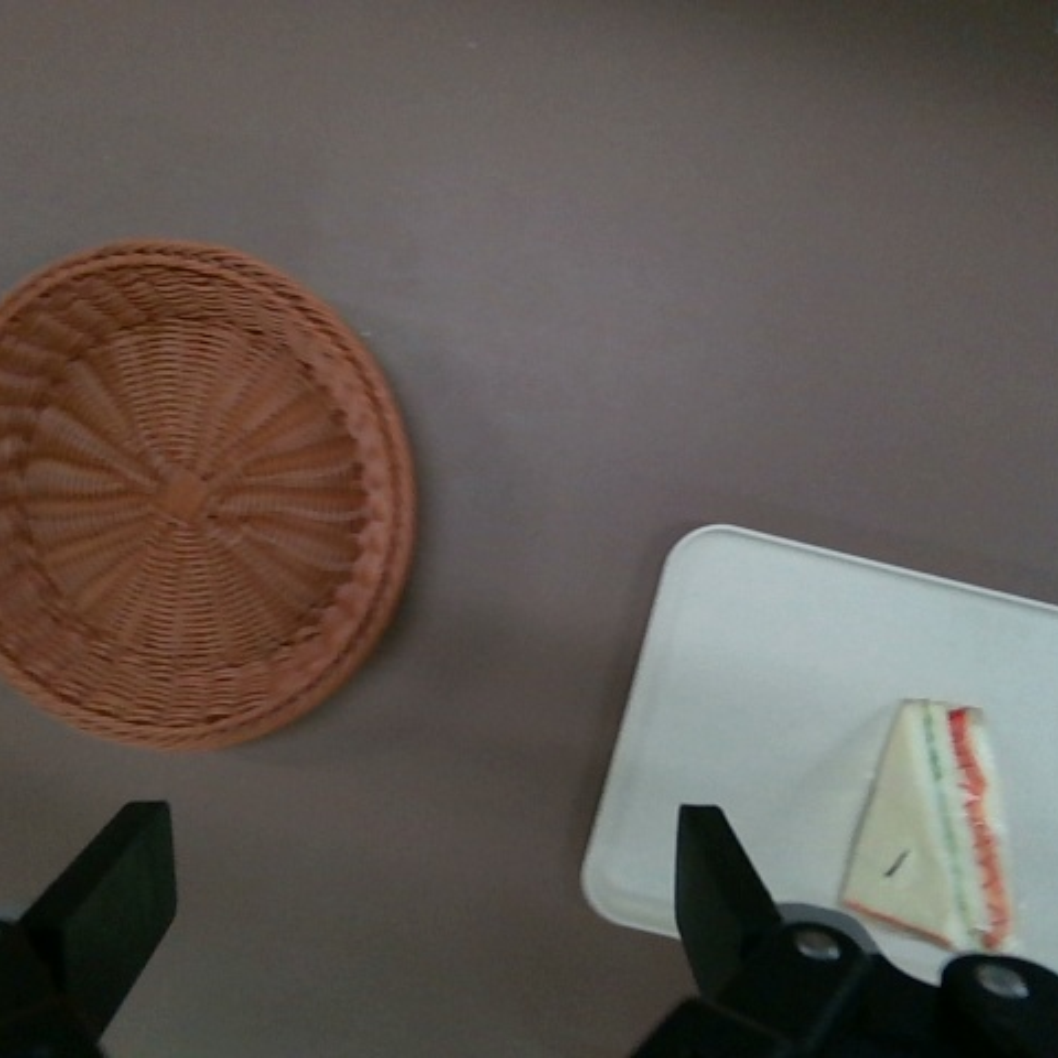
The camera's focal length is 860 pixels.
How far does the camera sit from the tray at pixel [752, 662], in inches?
21.1 in
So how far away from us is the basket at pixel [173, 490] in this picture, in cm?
52.7 cm
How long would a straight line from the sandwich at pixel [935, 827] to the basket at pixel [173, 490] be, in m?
0.524 m
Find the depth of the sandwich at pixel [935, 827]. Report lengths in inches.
21.2 in
